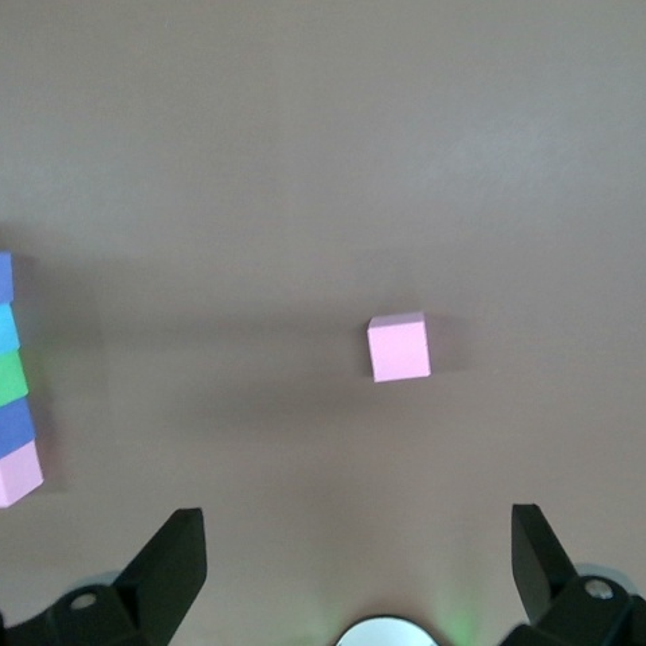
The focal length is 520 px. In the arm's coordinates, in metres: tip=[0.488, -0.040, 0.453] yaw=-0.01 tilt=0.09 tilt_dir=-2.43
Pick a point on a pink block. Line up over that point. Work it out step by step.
Pink block: at (397, 337)
Where the gripper would land: (407, 307)
Offset right in the picture ≈ -0.009 m
Offset up in the picture ≈ -0.024 m
Picture right, in the arm's axes = (cos(yaw), sin(yaw)) = (cos(-0.01), sin(-0.01)) = (1.000, -0.010)
Picture up, in the arm's axes = (-sin(yaw), cos(yaw)) = (0.010, 1.000)
Move = offset right * picture right + offset up * picture up = -0.009 * (1.000, -0.010) + (-0.024) * (0.010, 1.000) = (-0.009, -0.024) m
Target = tip + move = (0.488, -0.040) + (-0.009, -0.024) = (0.479, -0.064) m
Length of the move = sqrt((-0.009)^2 + (-0.024)^2) = 0.026 m
Already lined up (within 0.02 m)? 0.026 >= 0.02, so no
